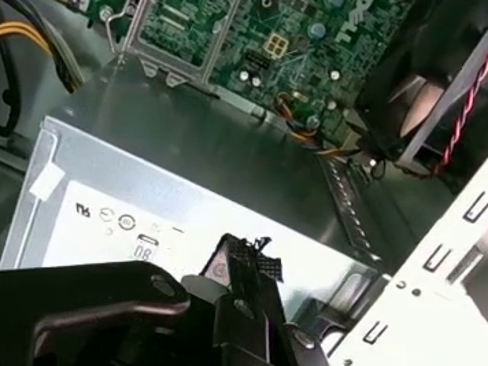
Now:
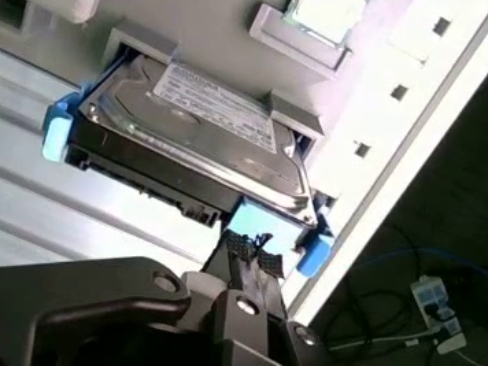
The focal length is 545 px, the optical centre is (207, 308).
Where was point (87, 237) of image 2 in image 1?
out of view
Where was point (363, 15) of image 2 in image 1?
out of view
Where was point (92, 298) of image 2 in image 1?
on the gripper
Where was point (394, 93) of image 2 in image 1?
out of view
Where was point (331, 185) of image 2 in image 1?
out of view
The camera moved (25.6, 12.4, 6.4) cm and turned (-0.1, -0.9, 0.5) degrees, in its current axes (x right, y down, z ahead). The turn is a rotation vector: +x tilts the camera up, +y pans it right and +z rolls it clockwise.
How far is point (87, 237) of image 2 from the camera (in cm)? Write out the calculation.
In image 1: out of view, so can't triangulate
Estimated depth ~ 38.9 cm
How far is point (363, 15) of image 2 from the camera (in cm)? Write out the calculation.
In image 1: out of view, so can't triangulate
Estimated depth ~ 29.0 cm
